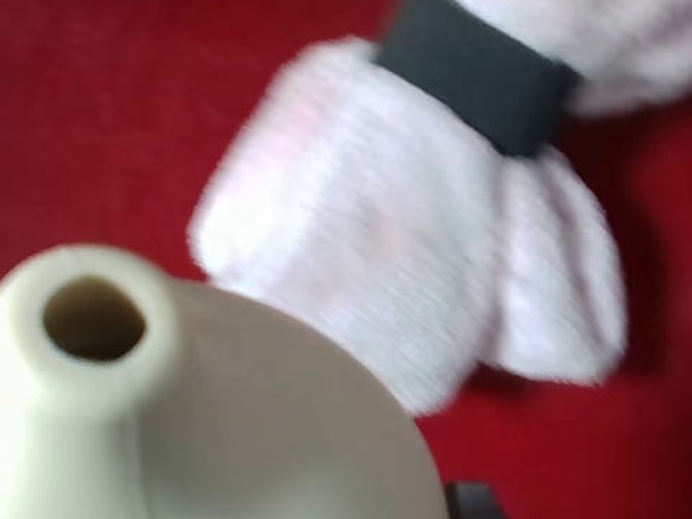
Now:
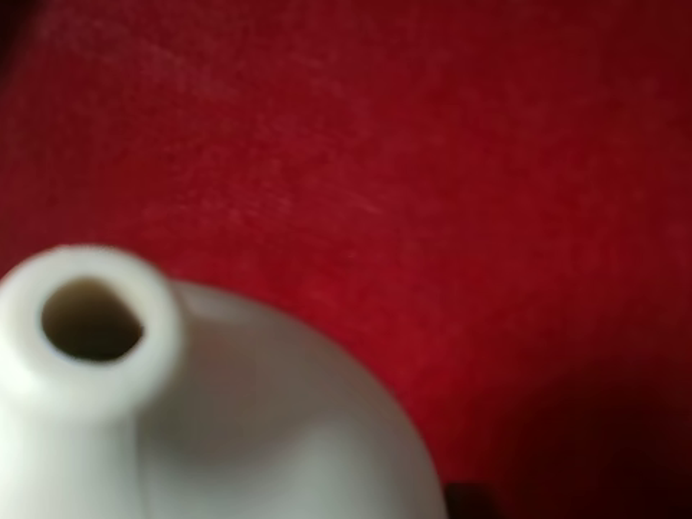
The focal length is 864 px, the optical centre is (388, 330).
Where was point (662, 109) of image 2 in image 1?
out of view
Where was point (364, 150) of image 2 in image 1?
out of view
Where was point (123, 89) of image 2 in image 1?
out of view
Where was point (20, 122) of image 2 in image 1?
out of view
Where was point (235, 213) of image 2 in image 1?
out of view
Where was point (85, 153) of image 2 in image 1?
out of view
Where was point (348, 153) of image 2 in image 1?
out of view
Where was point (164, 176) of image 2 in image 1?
out of view
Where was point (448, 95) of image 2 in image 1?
out of view
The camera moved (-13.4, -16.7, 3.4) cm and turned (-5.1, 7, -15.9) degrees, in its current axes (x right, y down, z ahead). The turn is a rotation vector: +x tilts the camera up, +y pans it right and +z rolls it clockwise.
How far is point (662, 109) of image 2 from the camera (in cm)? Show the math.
In image 1: out of view, so can't triangulate
Depth: about 21.7 cm
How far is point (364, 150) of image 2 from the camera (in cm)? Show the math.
In image 1: out of view, so can't triangulate
Depth: about 23.3 cm
